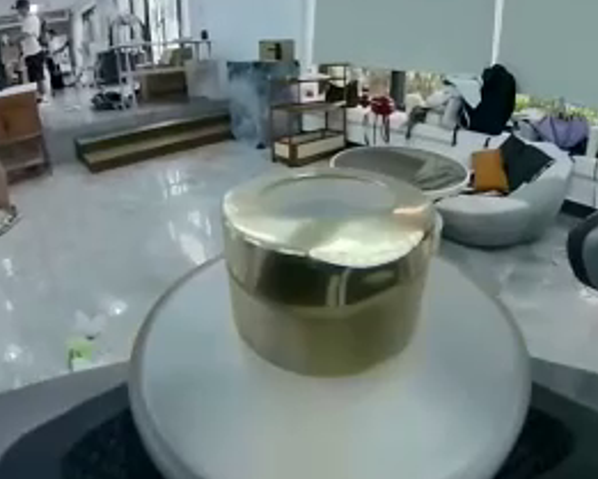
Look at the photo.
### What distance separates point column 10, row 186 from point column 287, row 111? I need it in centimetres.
231.3 cm

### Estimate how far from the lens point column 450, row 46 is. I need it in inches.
85.1 in

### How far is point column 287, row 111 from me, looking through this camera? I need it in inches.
101.3 in

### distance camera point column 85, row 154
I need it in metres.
2.655 m

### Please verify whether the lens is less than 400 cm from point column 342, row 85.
Yes

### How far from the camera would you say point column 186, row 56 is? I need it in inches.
155.8 in

